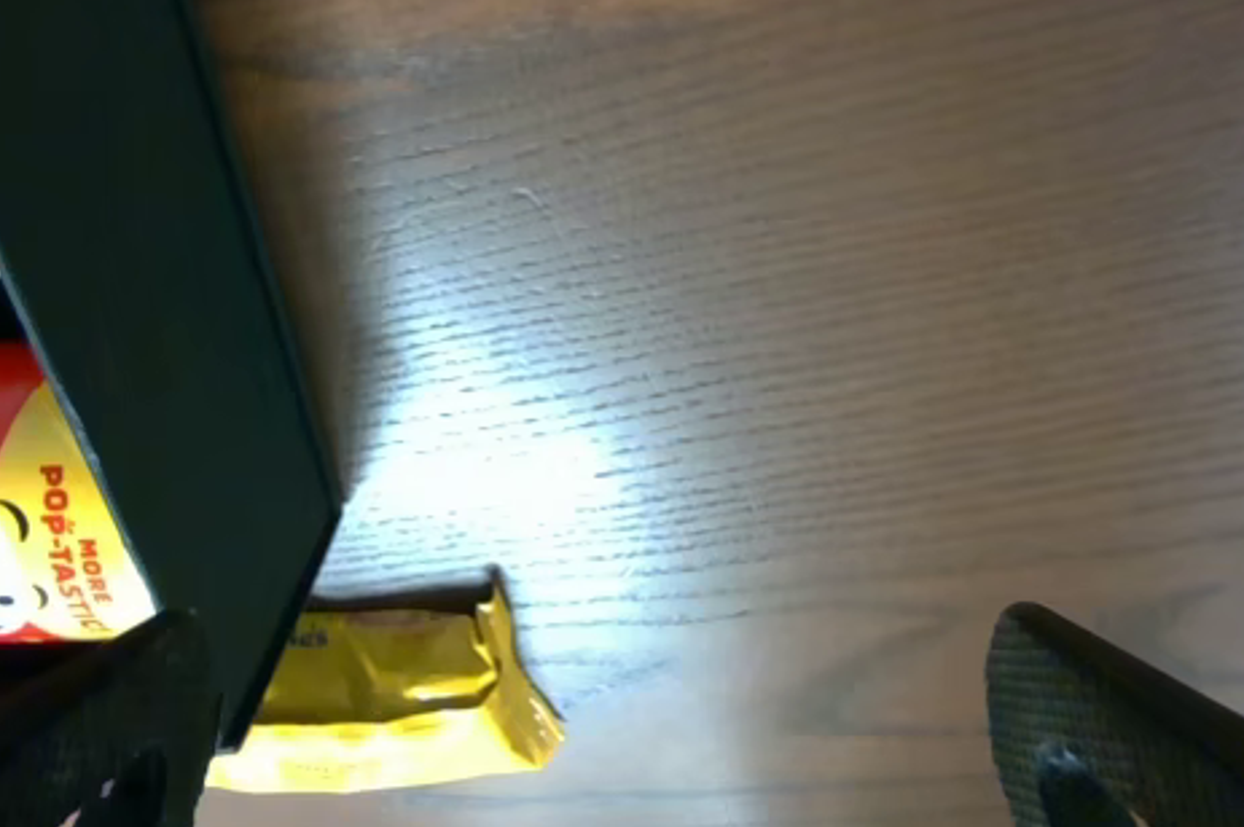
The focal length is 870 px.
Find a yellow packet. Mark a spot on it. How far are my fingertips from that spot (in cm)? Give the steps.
Where the fingertips would meet: pixel (586, 675), depth: about 9.5 cm
Yellow packet: pixel (401, 704), depth: about 23.9 cm
Ahead = object depth - fingertip depth = 23.9 - 9.5 = 14.4 cm
Right of the fingertips: about -5.1 cm
Down from the fingertips: about 6.1 cm
Total distance = sqrt(ahead^2 + right^2 + down^2) = sqrt(14.4^2 + (-5.1)^2 + 6.1^2) = 16.4 cm
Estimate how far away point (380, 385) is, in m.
0.226
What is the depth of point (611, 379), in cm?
22.4
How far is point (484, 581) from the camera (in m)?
0.255
